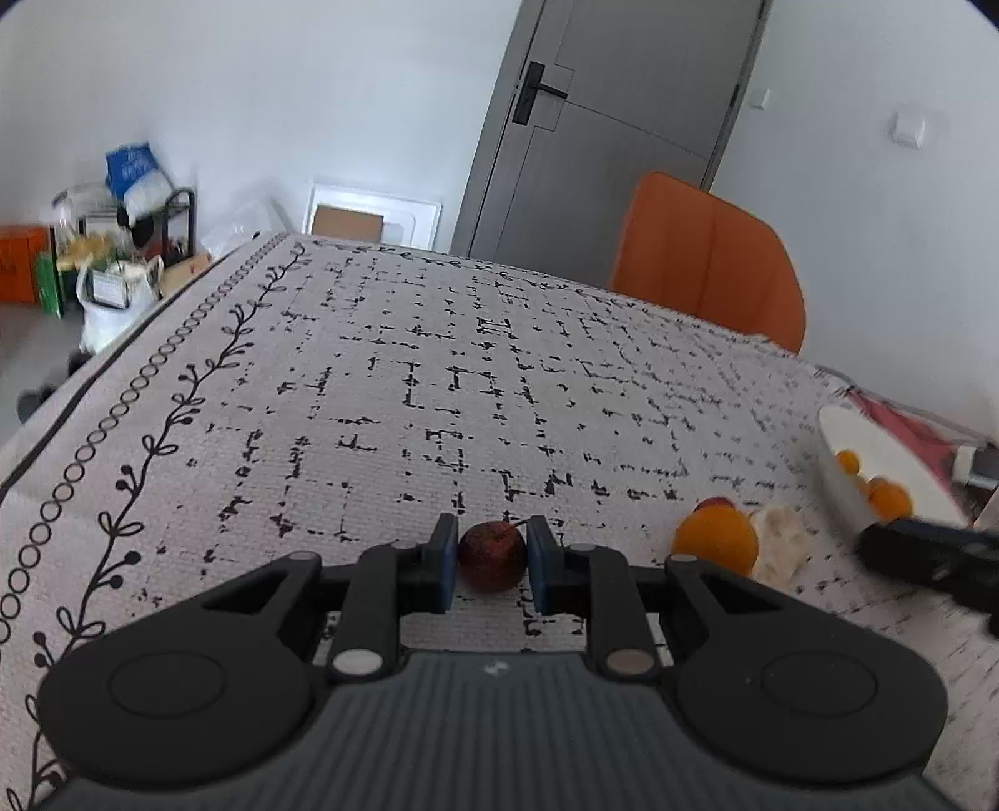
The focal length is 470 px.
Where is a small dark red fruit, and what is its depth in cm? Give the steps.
Pixel: (491, 550)
Edges: (485, 522), (500, 591)
Size in the image = sqrt((500 - 485)**2 + (591 - 522)**2) = 71 px
Real size ~ 2.1 cm
Depth = focal length * real size / size in the image = 470 * 2.1 / 71 = 13.9 cm
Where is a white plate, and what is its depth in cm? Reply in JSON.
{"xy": [844, 429], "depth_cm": 31.3}
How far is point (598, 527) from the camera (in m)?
0.196
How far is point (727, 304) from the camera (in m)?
0.783
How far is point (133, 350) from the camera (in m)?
0.198
